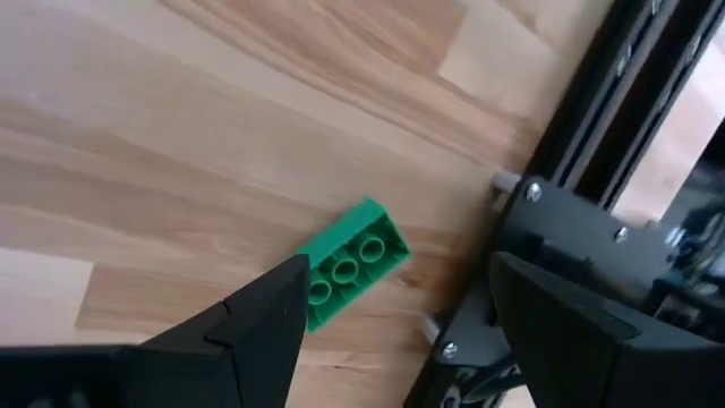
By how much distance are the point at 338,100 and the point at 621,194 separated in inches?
8.74

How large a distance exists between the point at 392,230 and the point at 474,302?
7.9cm

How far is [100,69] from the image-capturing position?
13.2 cm

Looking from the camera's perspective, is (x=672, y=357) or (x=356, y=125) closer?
(x=672, y=357)

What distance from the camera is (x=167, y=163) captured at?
0.499 ft

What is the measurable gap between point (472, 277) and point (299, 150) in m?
0.128

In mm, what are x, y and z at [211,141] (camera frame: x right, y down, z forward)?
(-67, -27, 156)

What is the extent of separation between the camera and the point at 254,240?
180 mm

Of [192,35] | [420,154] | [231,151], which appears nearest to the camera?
[192,35]

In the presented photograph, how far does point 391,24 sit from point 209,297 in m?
0.158

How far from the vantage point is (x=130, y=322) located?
0.168m

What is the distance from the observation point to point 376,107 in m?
0.183

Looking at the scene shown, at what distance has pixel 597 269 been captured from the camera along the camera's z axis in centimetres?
24.2

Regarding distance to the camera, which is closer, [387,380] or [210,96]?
[210,96]

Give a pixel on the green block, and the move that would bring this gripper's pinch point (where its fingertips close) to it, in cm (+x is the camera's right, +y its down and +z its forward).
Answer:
(352, 278), offset (-1.9, 1.9, 7.9)

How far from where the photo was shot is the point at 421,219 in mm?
220

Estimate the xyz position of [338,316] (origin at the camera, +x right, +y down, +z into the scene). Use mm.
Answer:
(-19, 67, 220)

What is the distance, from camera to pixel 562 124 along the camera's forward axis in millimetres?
233
